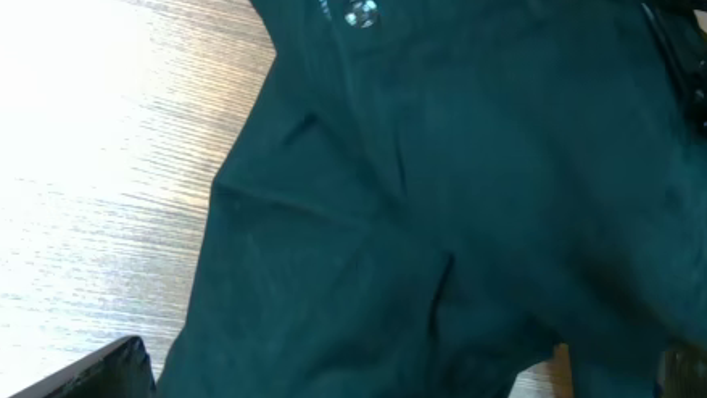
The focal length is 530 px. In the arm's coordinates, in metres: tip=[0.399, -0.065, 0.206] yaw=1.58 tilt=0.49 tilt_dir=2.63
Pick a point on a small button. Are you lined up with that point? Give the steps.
Small button: pixel (363, 8)
Going straight down, the gripper lands at: (312, 223)
Error right in the image ≈ 0.026 m
Error up in the image ≈ 0.120 m
Image right, in the arm's axes = (cos(yaw), sin(yaw)) = (cos(1.58), sin(1.58)) = (-0.009, 1.000)
Image up, in the arm's axes = (-sin(yaw), cos(yaw)) = (-1.000, -0.009)
Move = error right × image right + error up × image up = 0.026 × (-0.009, 1.000) + 0.120 × (-1.000, -0.009) = (-0.120, 0.025) m
New position = tip + move = (0.399, -0.065) + (-0.120, 0.025) = (0.279, -0.040) m
Length of the move = √((-0.120)² + 0.025²) = 0.123 m
Lined up (within 0.02 m)? 0.123 ≥ 0.02, so no
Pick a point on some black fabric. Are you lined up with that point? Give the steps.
Black fabric: pixel (477, 210)
Going straight down, the gripper lands at: (312, 223)
Error right in the image ≈ 0.097 m
Error up in the image ≈ 0.007 m
Image right, in the arm's axes = (cos(yaw), sin(yaw)) = (cos(1.58), sin(1.58)) = (-0.009, 1.000)
Image up, in the arm's axes = (-sin(yaw), cos(yaw)) = (-1.000, -0.009)
Move = error right × image right + error up × image up = 0.097 × (-0.009, 1.000) + 0.007 × (-1.000, -0.009) = (-0.008, 0.097) m
New position = tip + move = (0.399, -0.065) + (-0.008, 0.097) = (0.391, 0.032) m
Length of the move = √((-0.008)² + 0.097²) = 0.097 m
Lined up (within 0.02 m)? 0.097 ≥ 0.02, so no
